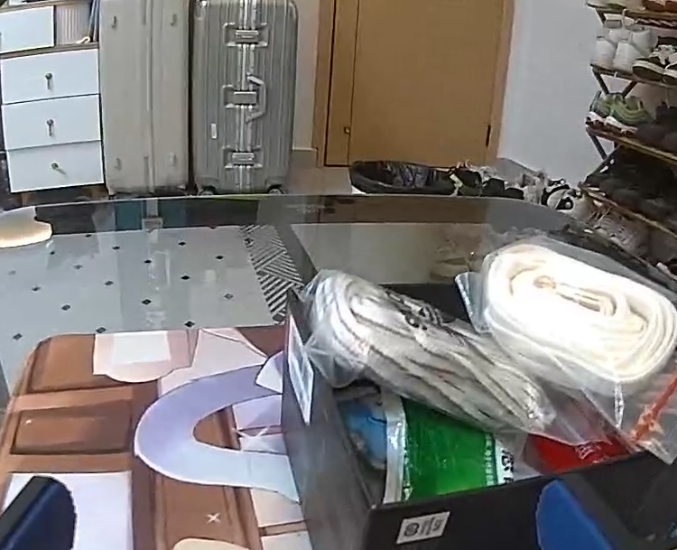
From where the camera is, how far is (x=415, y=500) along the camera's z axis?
125mm

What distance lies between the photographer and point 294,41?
174.1 centimetres

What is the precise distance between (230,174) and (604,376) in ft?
5.925

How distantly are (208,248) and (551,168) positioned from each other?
7.139 feet

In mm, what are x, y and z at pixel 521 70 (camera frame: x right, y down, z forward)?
(876, -983, 2431)

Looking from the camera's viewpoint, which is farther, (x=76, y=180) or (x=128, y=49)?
(x=76, y=180)

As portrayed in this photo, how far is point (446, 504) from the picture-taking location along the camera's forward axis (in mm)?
127

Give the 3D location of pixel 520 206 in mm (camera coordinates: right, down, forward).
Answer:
(238, -92, 696)

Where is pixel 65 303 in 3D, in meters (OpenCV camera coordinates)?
(-0.188, 0.018, 0.350)

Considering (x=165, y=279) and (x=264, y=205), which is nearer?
(x=165, y=279)

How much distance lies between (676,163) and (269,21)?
52.68 inches

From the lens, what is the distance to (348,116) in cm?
242.9

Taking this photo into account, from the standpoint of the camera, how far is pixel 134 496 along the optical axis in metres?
0.204

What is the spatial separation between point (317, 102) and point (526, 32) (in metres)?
1.059

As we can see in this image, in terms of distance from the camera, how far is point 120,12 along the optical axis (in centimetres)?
154.0

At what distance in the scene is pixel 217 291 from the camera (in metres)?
0.389

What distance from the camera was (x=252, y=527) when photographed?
19.7 cm

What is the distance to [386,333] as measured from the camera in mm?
170

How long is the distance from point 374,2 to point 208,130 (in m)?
1.015

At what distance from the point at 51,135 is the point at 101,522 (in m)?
1.801

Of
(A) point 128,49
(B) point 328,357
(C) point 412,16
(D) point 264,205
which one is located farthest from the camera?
(C) point 412,16

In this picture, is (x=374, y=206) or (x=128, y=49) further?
(x=128, y=49)

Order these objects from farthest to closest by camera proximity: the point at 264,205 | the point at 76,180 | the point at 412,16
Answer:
the point at 412,16, the point at 76,180, the point at 264,205
